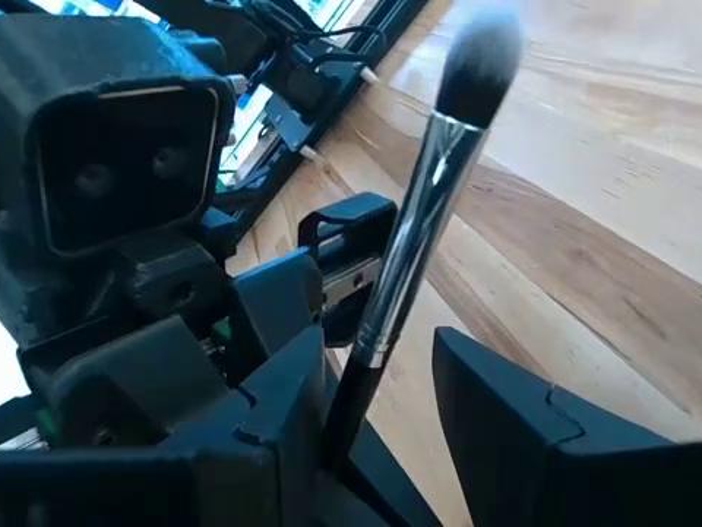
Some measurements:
Query: Depth of the spot at pixel 698,30 from the viewer? No need to be exact.
Result: 25 cm
Query: Estimate the extra distance from the camera to the spot at pixel 512,207 compared with the spot at pixel 553,349. No need to be exact.
Result: 6 cm
Query: Say which is nearer to the lens: the spot at pixel 470,185 or the spot at pixel 182,379.
Result: the spot at pixel 182,379
Query: What's the z-distance of the spot at pixel 483,180 from the camera? No need to be exact.
Result: 32 cm
Query: please estimate depth for the spot at pixel 385,152
No need to be exact.
Result: 43 cm
Query: what's the real distance the spot at pixel 512,207 to the spot at pixel 553,349
No need to be exact.
Result: 10 cm
